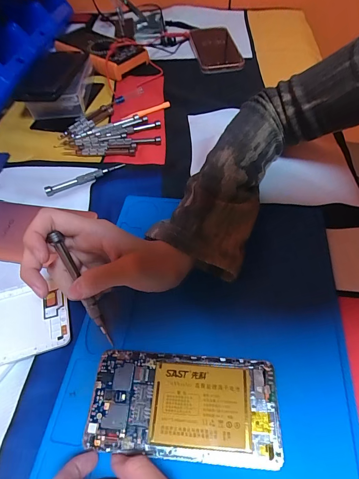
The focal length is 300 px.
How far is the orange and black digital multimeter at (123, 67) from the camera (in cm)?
54.8
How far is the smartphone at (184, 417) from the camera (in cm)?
23.1
